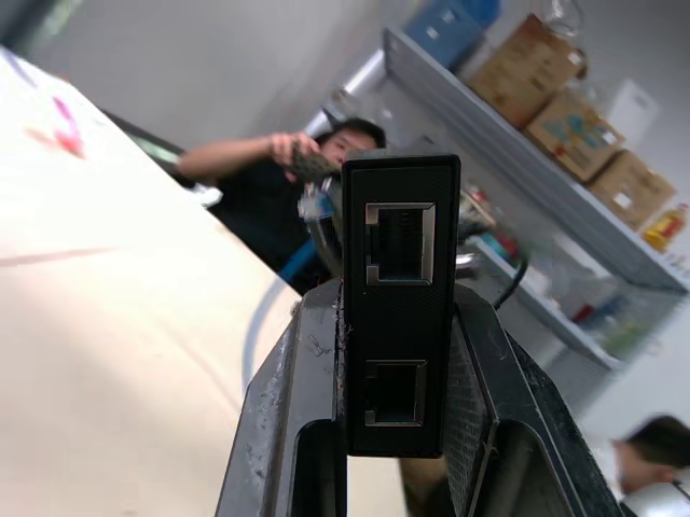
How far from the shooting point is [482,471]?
6.3 centimetres

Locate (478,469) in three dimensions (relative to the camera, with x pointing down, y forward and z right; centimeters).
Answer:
(3.1, 6.3, 2.0)

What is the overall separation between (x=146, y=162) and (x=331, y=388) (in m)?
0.814

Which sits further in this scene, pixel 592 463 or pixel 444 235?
pixel 444 235

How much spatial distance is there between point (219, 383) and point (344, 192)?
32.5 centimetres

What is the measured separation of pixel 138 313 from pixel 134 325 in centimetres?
2.0

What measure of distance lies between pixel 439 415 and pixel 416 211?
0.039 meters

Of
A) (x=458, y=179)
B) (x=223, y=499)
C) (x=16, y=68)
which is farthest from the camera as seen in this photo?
(x=16, y=68)

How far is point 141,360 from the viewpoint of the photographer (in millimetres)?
309

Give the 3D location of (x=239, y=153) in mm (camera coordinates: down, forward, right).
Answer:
(-235, 933, -232)

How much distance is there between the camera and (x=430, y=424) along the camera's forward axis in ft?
0.263

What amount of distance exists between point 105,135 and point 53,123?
144 mm

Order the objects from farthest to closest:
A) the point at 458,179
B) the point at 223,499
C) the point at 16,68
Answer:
1. the point at 16,68
2. the point at 458,179
3. the point at 223,499

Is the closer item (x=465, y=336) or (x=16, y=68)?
(x=465, y=336)

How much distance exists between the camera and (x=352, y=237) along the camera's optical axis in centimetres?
7.8

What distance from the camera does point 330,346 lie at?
0.229 ft

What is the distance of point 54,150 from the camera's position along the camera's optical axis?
0.496 m

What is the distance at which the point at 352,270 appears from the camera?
0.258ft

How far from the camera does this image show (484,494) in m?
0.063

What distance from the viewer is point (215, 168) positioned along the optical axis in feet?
3.089

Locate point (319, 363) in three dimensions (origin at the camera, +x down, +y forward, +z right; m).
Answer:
(0.016, 0.066, -0.004)

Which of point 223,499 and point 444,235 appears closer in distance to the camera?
point 223,499

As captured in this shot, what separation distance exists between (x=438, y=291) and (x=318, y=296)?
0.023 m
